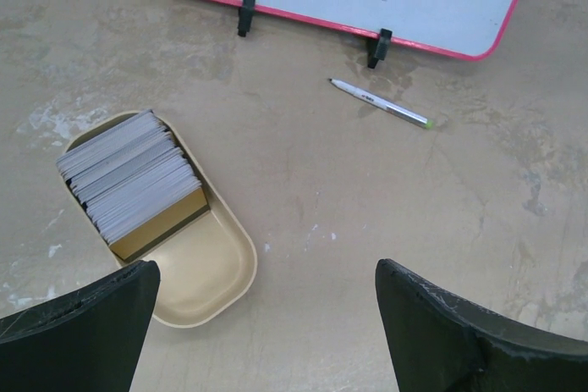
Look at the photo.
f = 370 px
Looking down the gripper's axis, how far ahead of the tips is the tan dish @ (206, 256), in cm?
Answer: About 11.7 cm.
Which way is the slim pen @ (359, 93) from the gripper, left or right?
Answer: Right, I think.
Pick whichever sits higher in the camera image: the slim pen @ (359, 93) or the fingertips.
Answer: The slim pen @ (359, 93) is higher in the camera image.
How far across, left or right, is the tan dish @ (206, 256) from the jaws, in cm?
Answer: Looks like 6.7 cm left.
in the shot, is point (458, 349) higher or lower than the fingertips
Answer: Point (458, 349) is lower in the shot.
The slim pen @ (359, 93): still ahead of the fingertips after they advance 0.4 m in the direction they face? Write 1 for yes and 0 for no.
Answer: 0
